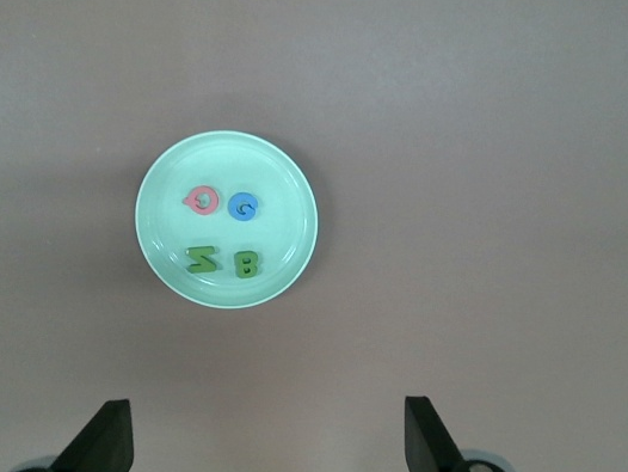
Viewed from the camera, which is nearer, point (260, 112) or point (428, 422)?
point (428, 422)

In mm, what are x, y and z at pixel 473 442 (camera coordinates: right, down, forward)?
(211, 274, 614)

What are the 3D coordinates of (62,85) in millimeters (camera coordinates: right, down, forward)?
(-269, -161, 482)

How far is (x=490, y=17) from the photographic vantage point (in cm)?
48.1

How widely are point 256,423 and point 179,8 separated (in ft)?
1.633

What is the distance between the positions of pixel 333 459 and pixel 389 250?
297 millimetres

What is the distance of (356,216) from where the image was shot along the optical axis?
1.740 ft

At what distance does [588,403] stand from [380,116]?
458mm

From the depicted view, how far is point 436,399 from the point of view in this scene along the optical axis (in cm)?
59.5

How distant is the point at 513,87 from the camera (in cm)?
49.9

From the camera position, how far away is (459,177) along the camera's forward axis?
1.714 ft

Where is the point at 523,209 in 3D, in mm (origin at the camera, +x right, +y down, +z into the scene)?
(239, -30, 534)

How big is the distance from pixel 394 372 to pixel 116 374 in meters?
0.351

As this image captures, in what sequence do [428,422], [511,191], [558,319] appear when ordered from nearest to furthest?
[428,422], [511,191], [558,319]

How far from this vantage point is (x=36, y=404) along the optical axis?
1.901 feet

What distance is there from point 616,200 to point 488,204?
14.7 centimetres

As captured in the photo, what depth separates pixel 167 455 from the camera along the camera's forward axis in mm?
605

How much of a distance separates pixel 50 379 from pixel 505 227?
58.8 cm

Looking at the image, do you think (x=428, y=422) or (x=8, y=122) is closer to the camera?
(x=428, y=422)

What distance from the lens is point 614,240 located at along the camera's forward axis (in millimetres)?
547

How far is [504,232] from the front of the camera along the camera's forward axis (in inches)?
21.29

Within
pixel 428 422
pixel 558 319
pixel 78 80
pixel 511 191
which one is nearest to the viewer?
pixel 428 422

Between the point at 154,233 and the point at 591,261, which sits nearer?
the point at 154,233
